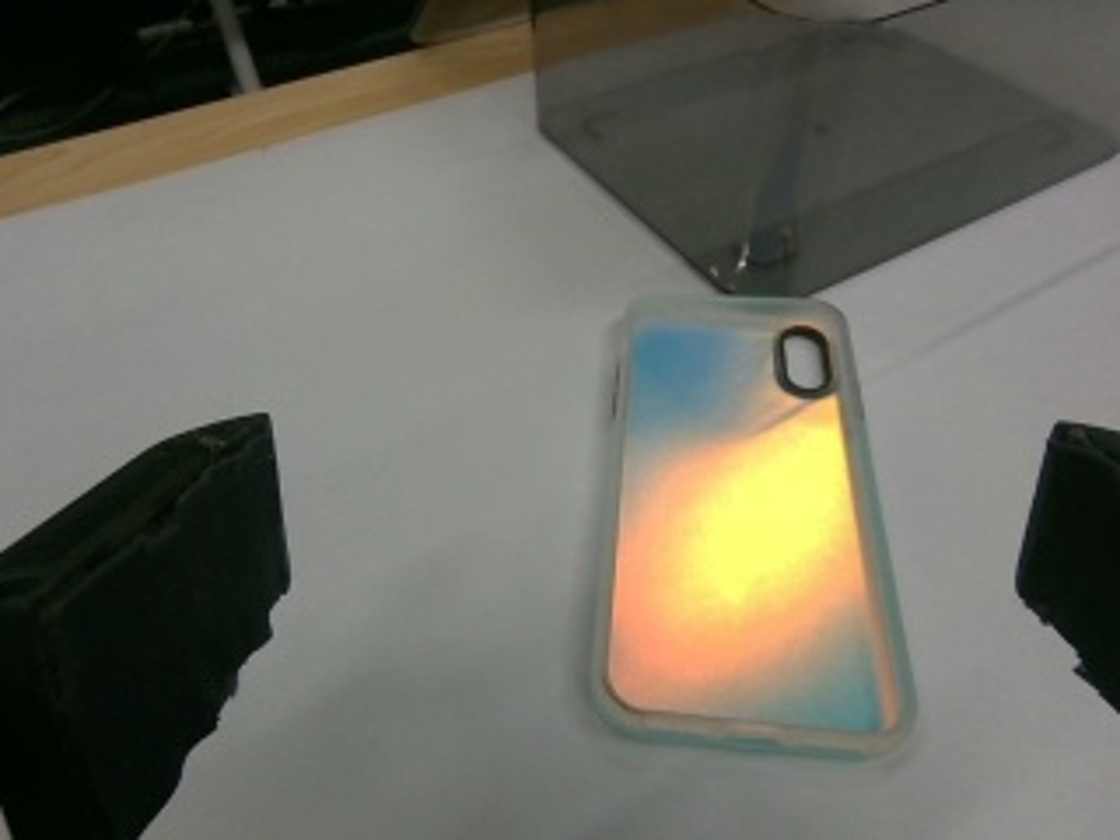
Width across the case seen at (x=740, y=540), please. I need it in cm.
7.6 centimeters
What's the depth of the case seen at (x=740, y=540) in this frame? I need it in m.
0.210 meters
